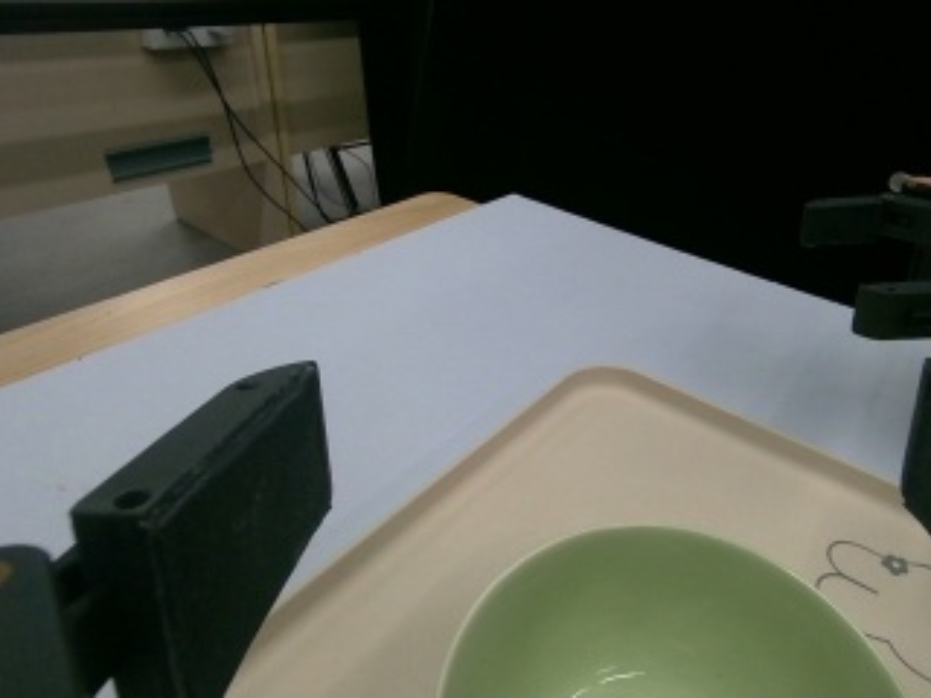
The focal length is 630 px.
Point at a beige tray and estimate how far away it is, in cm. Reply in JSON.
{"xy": [621, 455], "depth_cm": 32.7}
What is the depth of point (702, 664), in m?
0.21
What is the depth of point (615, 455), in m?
0.33
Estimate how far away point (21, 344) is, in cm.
38.7
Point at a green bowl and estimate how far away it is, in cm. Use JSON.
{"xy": [644, 612], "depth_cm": 21.0}
